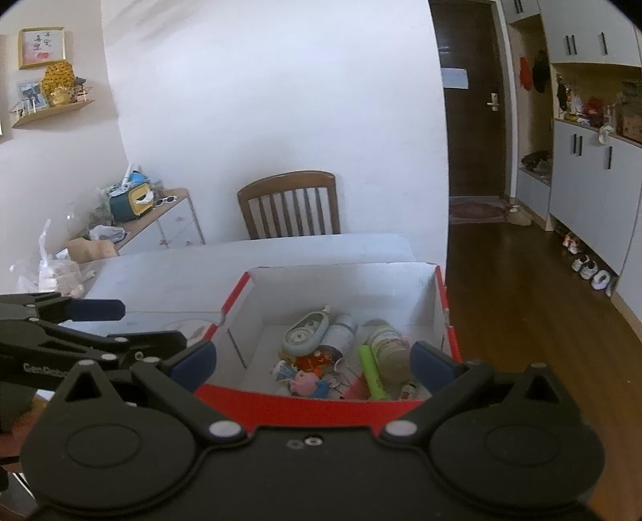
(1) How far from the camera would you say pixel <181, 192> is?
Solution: The image puts pixel <181, 192> at a depth of 1.39 m.
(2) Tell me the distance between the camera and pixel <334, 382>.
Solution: Pixel <334, 382> is at a depth of 0.37 m.
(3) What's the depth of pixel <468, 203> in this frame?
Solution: Relative to the camera, pixel <468, 203> sits at a depth of 2.55 m.
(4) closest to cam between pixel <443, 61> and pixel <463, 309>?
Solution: Of the two, pixel <443, 61> and pixel <463, 309>, the one nearest the camera is pixel <463, 309>.
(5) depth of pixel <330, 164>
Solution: The distance between the lens and pixel <330, 164> is 1.27 m.
